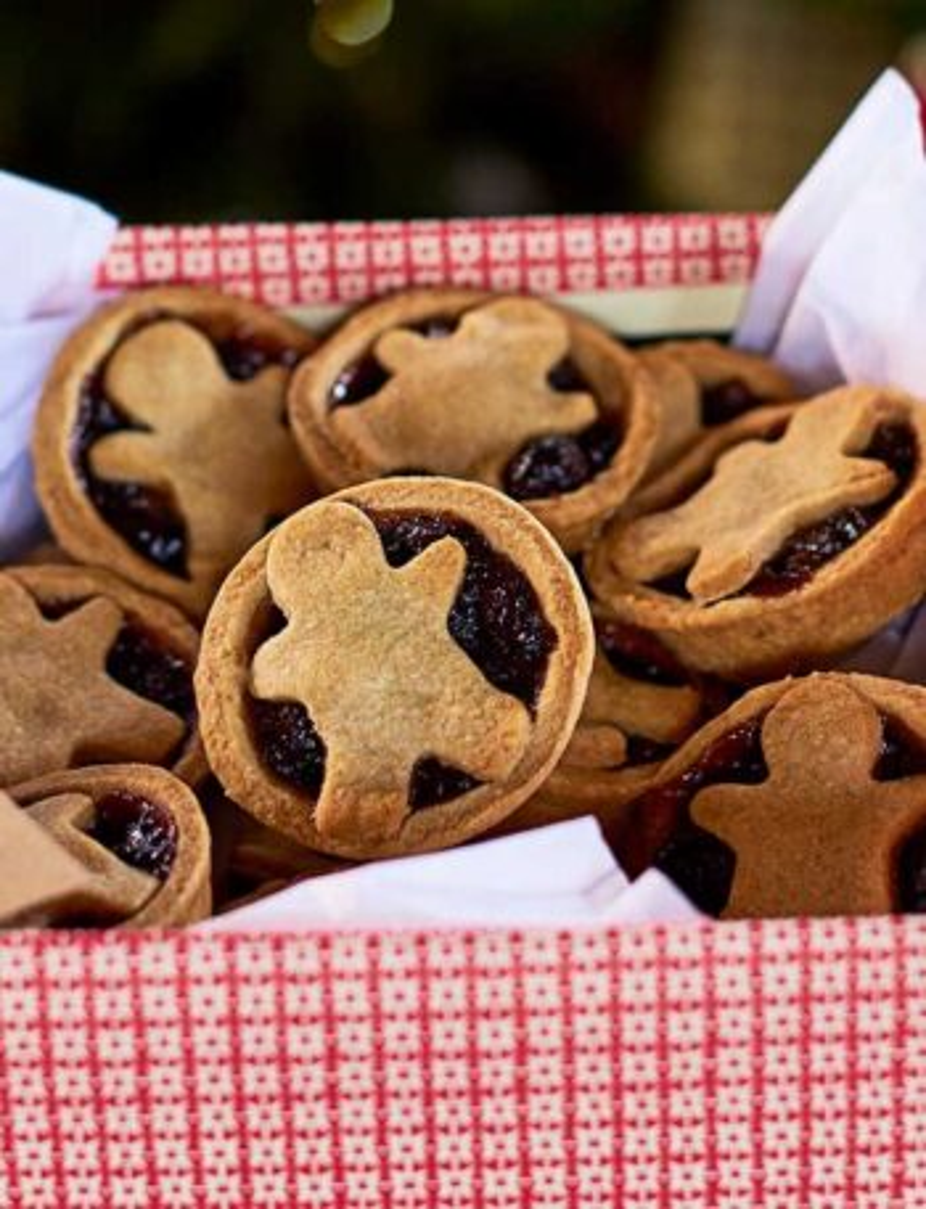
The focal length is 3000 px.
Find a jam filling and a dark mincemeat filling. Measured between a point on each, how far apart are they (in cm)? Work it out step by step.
Jam filling: pixel (824, 530), depth ≈ 55.1 cm
Dark mincemeat filling: pixel (472, 623), depth ≈ 52.0 cm
Difference in the image plane ≈ 6.7 cm
Depth difference = 55.1 − 52.0 = 3.1 cm
Straight-line distance = √(difference in the image plane² + depth difference²) = √(6.7² + 3.1²) = 7.4 cm
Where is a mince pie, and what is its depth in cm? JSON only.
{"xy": [392, 670], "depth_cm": 51.0}
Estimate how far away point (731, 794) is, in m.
0.52
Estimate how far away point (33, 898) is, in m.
0.48
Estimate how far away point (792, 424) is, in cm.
57.6
